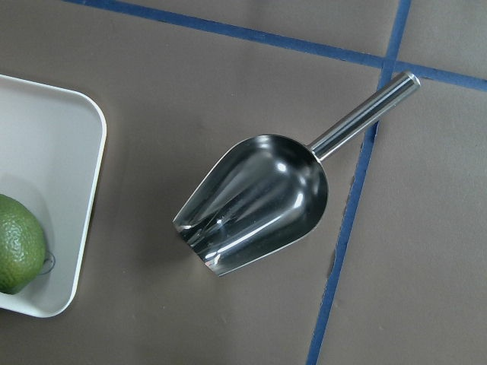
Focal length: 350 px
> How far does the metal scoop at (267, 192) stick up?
5.6 cm
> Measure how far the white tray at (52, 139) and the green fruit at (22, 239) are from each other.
9.7 cm
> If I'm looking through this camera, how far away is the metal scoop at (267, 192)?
30.7 cm
